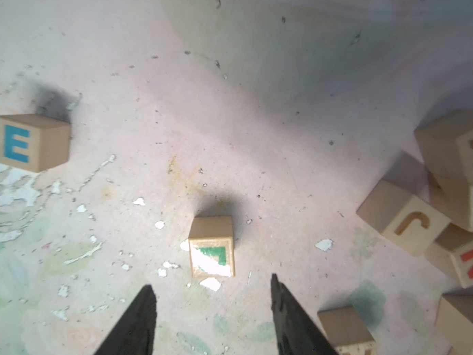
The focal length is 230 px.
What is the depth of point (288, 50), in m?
0.151
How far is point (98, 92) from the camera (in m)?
0.164
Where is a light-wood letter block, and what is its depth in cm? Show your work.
Location: (394, 210)
Opposite edges: (388, 238), (417, 196)
Size in the image = √((417 - 388)² + (238 - 196)²) = 51 px
True size ≈ 2.9 cm
Depth = focal length · true size / size in the image = 230 · 2.9 / 51 = 13.1 cm
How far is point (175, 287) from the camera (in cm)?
19.3
